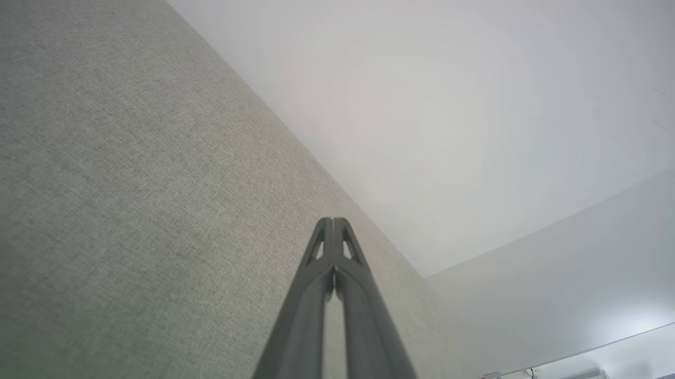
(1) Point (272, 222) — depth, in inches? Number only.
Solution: 10.3
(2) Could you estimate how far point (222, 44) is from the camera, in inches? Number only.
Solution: 21.2
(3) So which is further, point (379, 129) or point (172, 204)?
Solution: point (379, 129)
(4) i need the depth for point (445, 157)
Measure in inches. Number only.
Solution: 24.8
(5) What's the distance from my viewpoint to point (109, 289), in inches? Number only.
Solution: 5.4
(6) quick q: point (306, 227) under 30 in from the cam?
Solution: Yes.
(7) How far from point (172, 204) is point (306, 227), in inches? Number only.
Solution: 5.8
